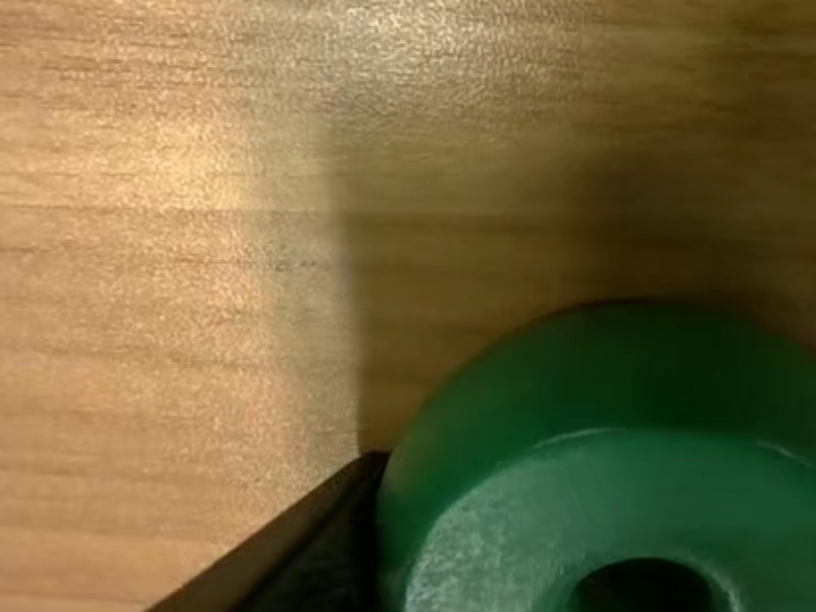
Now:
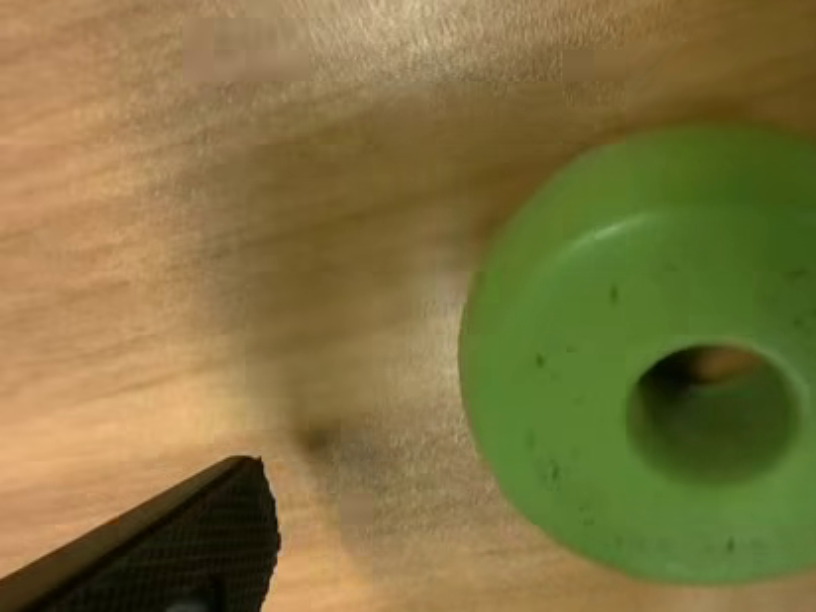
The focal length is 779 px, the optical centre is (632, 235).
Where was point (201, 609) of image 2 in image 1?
on the gripper
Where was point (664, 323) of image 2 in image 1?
moved
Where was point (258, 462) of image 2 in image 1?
on the gripper
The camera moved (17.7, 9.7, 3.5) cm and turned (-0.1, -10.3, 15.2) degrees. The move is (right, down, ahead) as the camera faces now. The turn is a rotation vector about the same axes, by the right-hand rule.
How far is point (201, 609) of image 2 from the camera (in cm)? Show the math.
Same point in image 1: it moves with the camera, so can't triangulate
Estimated depth ~ 6.6 cm
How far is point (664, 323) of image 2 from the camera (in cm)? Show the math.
Same point in image 1: it moved, so can't triangulate
Estimated depth ~ 7.2 cm
